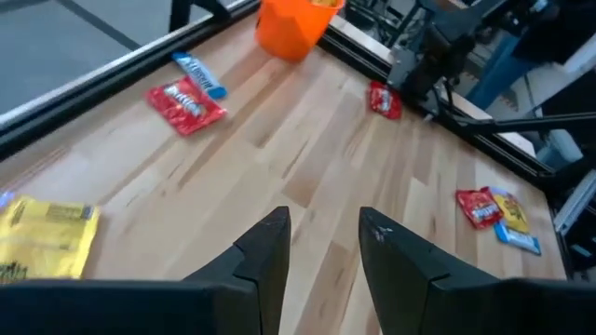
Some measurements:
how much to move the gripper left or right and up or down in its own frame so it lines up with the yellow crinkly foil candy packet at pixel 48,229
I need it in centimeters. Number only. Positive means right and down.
[-22.1, 7.7]

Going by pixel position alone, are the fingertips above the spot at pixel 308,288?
yes

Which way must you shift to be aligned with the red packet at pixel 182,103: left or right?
left

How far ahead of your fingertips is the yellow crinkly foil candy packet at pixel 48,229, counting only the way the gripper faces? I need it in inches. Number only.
4.8

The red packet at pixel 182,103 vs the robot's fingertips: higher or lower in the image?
higher

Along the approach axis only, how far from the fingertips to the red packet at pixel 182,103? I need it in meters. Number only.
0.297

